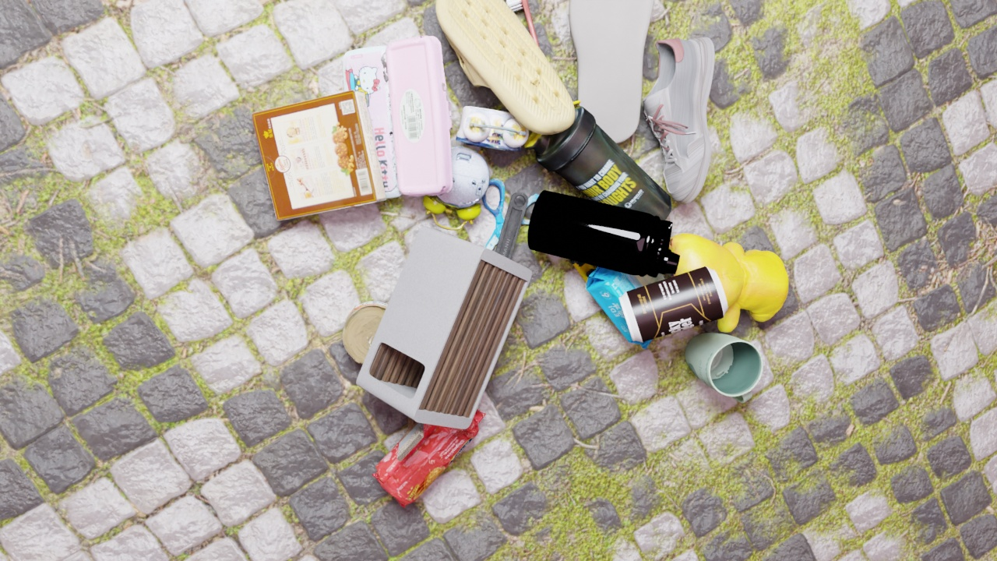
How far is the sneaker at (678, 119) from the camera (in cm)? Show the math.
Edge pixels: (680, 39), (674, 200)
True size across the view ≈ 22.7 cm
Size in the image = sqrt((680 - 674)^2 + (200 - 39)^2) = 161 px
Focal length ≈ 710 px
Distance = focal length * true size / size in the image = 710 * 22.7 / 161 = 100.1 cm
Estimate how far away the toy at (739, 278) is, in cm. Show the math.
Edge pixels: (674, 272), (787, 272)
True size across the view ≈ 16.2 cm
Size in the image = 787 - 674 = 113 px
Distance = focal length * true size / size in the image = 710 * 16.2 / 113 = 101.8 cm
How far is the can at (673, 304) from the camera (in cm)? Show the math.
Edge pixels: (625, 319), (723, 288)
True size across the view ≈ 13.6 cm
Size in the image = sqrt((723 - 625)^2 + (319 - 288)^2) = 103 px
Distance = focal length * true size / size in the image = 710 * 13.6 / 103 = 93.7 cm
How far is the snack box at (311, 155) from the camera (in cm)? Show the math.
Edge pixels: (264, 168), (374, 144)
True size across the view ≈ 14.7 cm
Size in the image = sqrt((374 - 264)^2 + (168 - 144)^2) = 113 px
Distance = focal length * true size / size in the image = 710 * 14.7 / 113 = 92.4 cm
